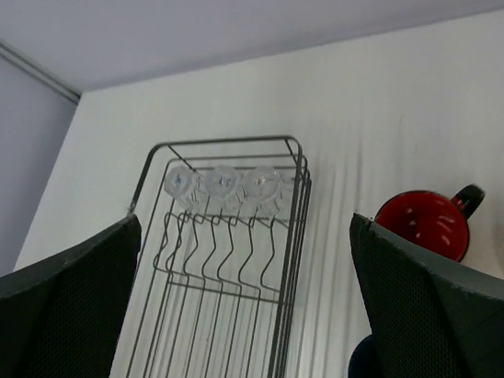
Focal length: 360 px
Q: Want to know: the rack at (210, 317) or the red mug, nearer the gripper tips?
1) the red mug
2) the rack
A: 1
